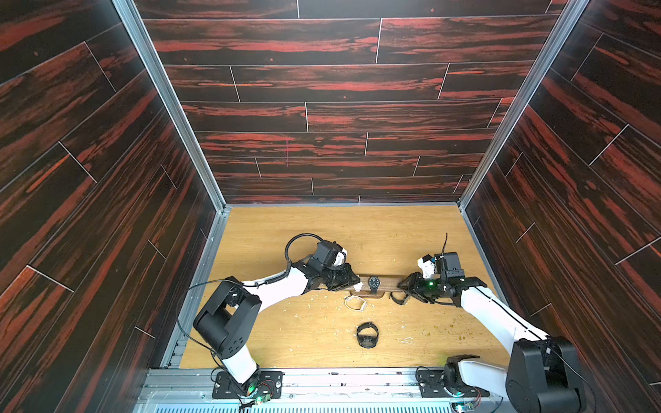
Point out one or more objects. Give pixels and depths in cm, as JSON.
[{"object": "white watch under stand", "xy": [364, 306], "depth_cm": 88.0}, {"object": "left black cable", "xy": [296, 235], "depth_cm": 86.5}, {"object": "black watch by stand", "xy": [391, 295], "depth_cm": 92.4}]
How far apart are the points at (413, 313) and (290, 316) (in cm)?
43.6
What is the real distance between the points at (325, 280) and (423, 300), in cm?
31.6
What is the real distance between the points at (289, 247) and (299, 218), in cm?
36.7
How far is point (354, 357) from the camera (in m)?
0.805
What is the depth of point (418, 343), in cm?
82.9
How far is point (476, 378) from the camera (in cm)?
58.8
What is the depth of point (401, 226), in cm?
114.9
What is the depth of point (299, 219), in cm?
116.9
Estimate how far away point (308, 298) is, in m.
0.927
